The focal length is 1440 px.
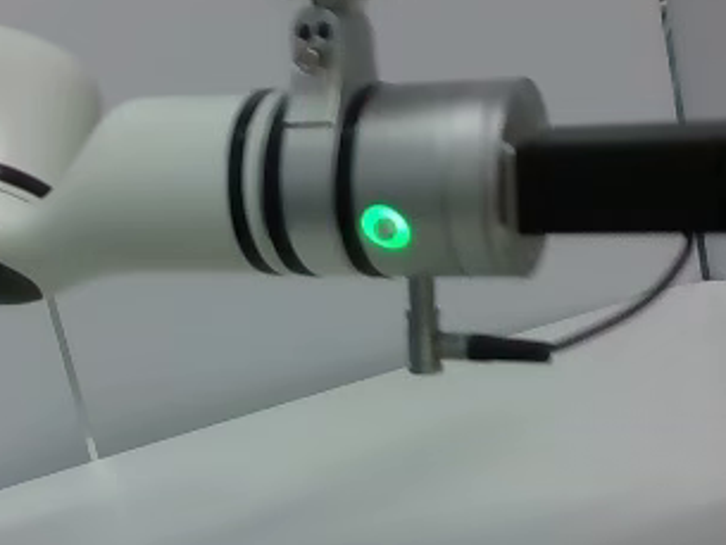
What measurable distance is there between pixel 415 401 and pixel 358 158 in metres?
0.41

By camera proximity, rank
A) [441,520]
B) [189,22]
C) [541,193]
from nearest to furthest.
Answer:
[541,193]
[441,520]
[189,22]

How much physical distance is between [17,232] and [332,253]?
0.376 ft

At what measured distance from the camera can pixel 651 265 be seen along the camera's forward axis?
0.93m

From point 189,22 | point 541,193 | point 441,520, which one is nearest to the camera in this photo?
point 541,193

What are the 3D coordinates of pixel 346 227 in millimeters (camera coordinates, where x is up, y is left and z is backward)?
(13, 5, -425)

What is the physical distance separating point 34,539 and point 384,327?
0.27 m

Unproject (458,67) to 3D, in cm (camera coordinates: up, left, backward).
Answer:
(12.2, -5.6, -88.1)

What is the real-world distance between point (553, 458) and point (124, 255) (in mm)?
293

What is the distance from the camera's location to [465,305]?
911 mm

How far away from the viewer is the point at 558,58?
35.19 inches

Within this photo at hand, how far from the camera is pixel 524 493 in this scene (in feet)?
2.13

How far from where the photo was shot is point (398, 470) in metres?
0.71

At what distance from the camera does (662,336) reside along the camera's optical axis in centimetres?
84.4

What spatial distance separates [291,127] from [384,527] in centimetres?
26.4

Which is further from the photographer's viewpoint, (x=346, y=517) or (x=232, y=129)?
(x=346, y=517)

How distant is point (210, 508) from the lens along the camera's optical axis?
0.71m

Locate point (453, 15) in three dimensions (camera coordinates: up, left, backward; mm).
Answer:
(152, -53, -873)

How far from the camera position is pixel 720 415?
27.38 inches

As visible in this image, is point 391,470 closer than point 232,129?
No

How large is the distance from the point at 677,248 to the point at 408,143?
0.56 metres

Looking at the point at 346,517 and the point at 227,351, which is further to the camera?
the point at 227,351

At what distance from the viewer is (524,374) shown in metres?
0.83
